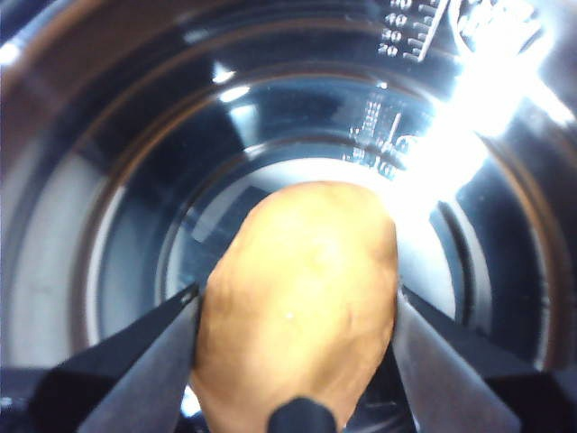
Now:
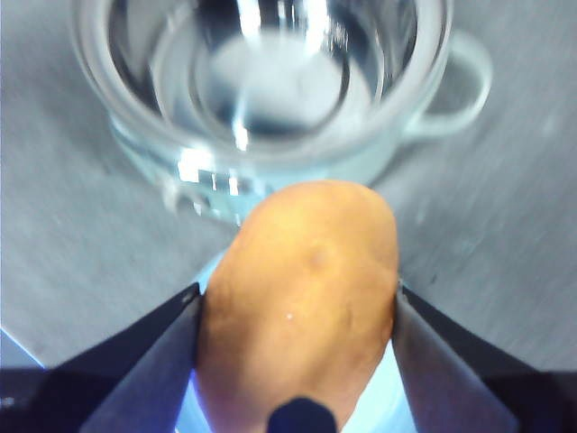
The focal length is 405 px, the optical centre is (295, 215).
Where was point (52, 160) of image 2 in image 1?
out of view
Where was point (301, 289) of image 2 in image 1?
moved
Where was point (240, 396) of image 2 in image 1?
moved
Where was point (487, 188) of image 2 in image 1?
out of view
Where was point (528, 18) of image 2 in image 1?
out of view
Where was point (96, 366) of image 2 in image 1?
on the gripper
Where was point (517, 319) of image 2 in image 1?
out of view
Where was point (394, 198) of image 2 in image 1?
out of view
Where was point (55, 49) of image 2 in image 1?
out of view
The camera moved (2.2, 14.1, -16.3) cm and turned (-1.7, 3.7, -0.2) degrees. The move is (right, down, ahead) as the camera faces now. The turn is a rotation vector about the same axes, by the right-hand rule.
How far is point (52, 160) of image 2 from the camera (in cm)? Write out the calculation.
Same point in image 1: out of view, so can't triangulate
Depth ≈ 36.4 cm
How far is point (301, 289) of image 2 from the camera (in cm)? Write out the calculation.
Same point in image 1: it moved, so can't triangulate
Depth ≈ 10.2 cm
